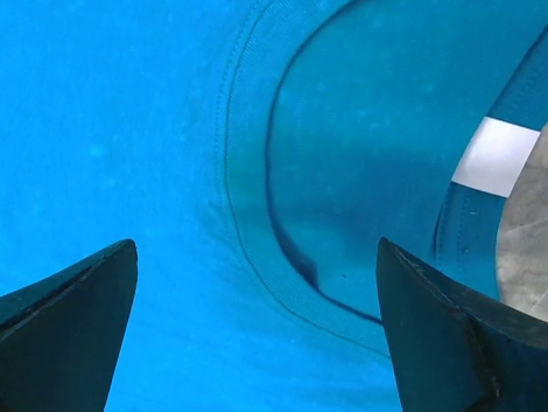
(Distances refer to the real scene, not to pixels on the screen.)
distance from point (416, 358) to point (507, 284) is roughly 10 cm
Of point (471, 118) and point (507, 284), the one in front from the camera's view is point (471, 118).
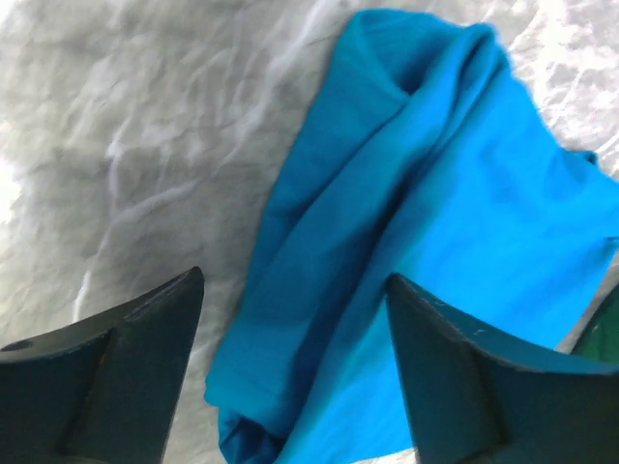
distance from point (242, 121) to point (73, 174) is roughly 6 cm
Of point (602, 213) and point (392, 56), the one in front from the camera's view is point (392, 56).
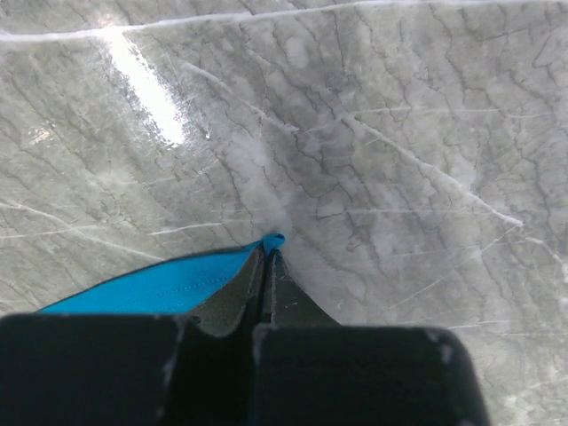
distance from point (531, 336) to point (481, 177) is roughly 10 cm
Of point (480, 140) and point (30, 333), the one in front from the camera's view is point (30, 333).
